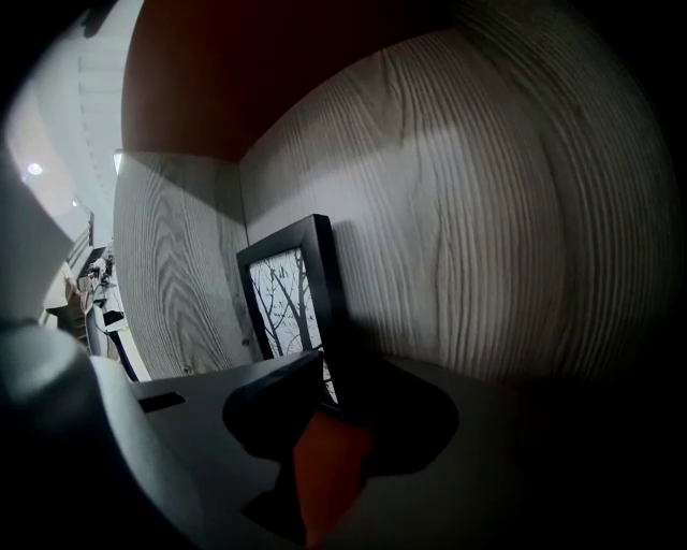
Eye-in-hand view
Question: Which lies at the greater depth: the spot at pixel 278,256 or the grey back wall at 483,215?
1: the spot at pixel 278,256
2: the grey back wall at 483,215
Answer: 1

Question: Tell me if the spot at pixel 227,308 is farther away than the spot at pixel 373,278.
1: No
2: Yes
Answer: 2

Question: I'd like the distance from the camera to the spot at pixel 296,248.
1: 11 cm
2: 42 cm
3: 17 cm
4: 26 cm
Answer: 1

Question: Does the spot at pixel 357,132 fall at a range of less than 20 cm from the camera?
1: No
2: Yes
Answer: 2

